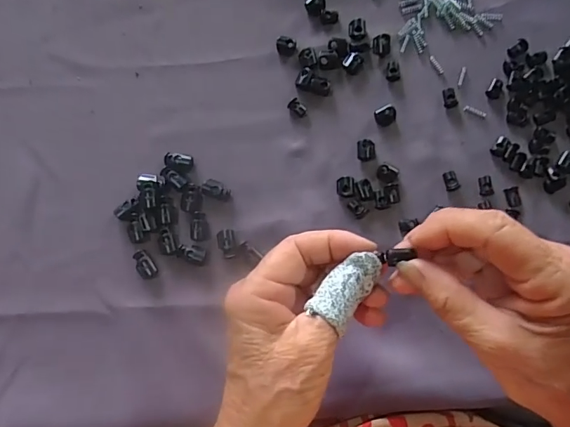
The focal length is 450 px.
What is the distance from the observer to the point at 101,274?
0.322 m

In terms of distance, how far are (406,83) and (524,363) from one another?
21.6cm

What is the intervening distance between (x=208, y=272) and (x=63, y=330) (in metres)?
0.110

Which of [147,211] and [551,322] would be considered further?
[147,211]

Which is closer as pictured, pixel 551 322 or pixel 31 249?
pixel 551 322

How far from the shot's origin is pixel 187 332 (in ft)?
1.046

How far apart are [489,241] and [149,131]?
0.819 feet

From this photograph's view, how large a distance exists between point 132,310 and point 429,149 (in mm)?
247

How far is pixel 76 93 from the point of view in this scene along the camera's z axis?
34.5 cm

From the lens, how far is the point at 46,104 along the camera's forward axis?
34.3 cm

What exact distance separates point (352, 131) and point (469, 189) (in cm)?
9.5

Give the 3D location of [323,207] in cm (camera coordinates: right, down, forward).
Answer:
(2.8, -0.4, 32.8)

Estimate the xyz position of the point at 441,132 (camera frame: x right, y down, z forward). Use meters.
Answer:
(0.117, -0.061, 0.334)

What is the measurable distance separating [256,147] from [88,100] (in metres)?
0.135

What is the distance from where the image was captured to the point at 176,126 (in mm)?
340

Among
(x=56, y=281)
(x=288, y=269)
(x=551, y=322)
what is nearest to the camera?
(x=551, y=322)

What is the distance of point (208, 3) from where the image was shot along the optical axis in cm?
35.3

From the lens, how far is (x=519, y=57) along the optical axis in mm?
336

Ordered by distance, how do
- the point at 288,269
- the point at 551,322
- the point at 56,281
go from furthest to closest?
the point at 56,281 → the point at 288,269 → the point at 551,322

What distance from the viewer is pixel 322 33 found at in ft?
1.138

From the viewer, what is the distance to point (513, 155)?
32.3cm

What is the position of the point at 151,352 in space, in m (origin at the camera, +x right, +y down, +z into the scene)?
(-0.095, 0.098, 0.317)

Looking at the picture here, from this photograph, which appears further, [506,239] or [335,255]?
[335,255]
